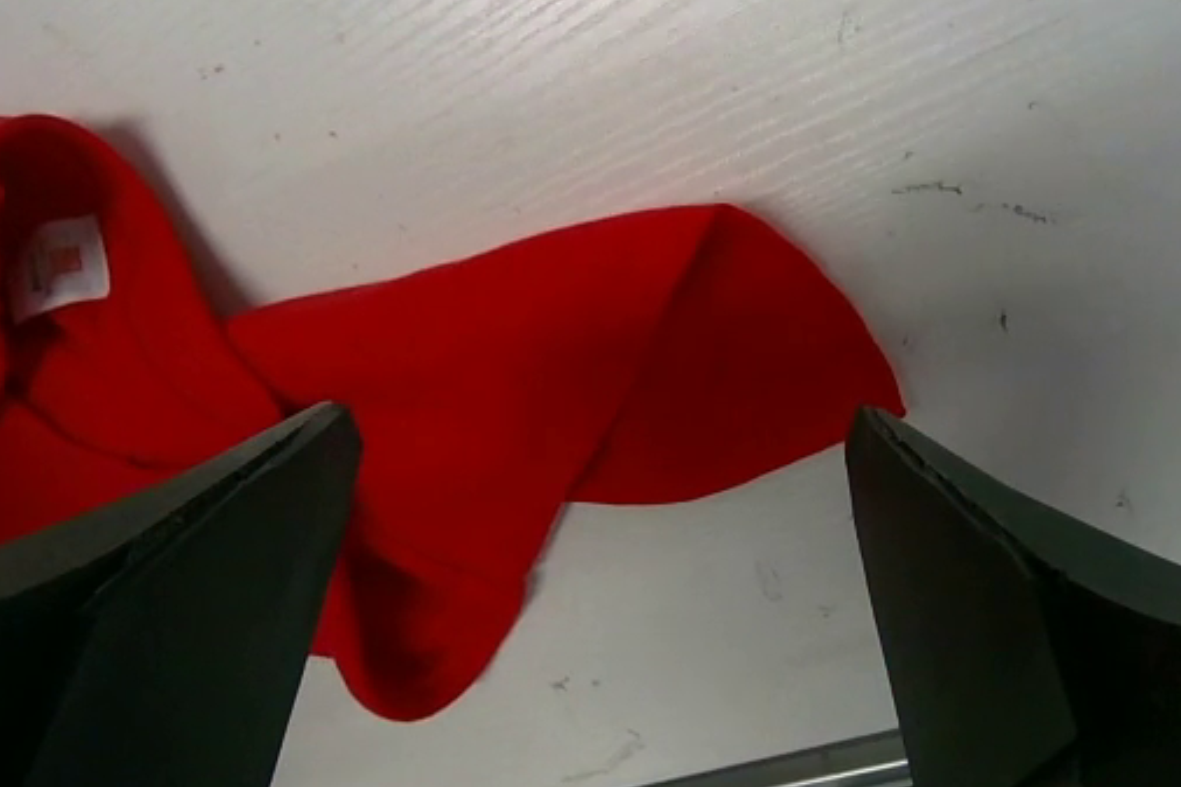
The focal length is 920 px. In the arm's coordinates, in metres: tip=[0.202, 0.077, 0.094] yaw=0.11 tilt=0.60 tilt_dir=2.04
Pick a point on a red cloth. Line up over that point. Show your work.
Red cloth: pixel (657, 356)
Going straight down, the gripper lands at: (687, 299)
Gap right in the picture ≈ -0.008 m
Gap up in the picture ≈ -0.016 m
Picture right, in the arm's axes = (cos(yaw), sin(yaw)) = (cos(0.11), sin(0.11)) = (0.994, 0.110)
Picture up, in the arm's axes = (-sin(yaw), cos(yaw)) = (-0.110, 0.994)
Move = gap right × picture right + gap up × picture up = -0.008 × (0.994, 0.110) + (-0.016) × (-0.110, 0.994) = (-0.006, -0.017) m
New position = tip + move = (0.202, 0.077) + (-0.006, -0.017) = (0.196, 0.060) m
Distance to move = √((-0.006)² + (-0.017)²) = 0.018 m
Already lined up (within 0.02 m)? 0.018 < 0.02, so yes
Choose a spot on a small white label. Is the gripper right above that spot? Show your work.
Small white label: pixel (61, 269)
Going straight down, the gripper lands at: (687, 299)
Gap right in the picture ≈ -0.182 m
Gap up in the picture ≈ -0.005 m (measured in the arm's xy plane; from this camera angle, the point appears above the landing spot)
Picture right, in the arm's axes = (cos(yaw), sin(yaw)) = (cos(0.11), sin(0.11)) = (0.994, 0.110)
Picture up, in the arm's axes = (-sin(yaw), cos(yaw)) = (-0.110, 0.994)
Move = gap right × picture right + gap up × picture up = -0.182 × (0.994, 0.110) + (-0.005) × (-0.110, 0.994) = (-0.180, -0.025) m
New position = tip + move = (0.202, 0.077) + (-0.180, -0.025) = (0.022, 0.052) m
Distance to move = √((-0.180)² + (-0.025)²) = 0.182 m
Lined up (within 0.02 m)? 0.182 ≥ 0.02, so no
